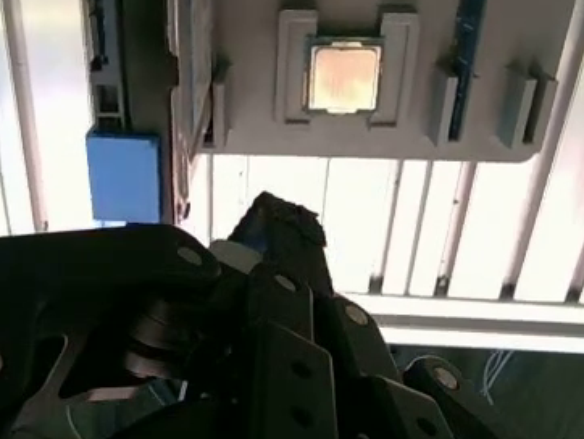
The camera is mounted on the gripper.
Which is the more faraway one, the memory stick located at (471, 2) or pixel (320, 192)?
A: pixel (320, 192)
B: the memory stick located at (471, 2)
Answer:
A: pixel (320, 192)
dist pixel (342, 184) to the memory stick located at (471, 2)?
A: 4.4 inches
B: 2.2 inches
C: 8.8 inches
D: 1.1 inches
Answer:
A: 4.4 inches
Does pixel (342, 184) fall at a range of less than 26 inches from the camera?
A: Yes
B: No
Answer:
A: Yes
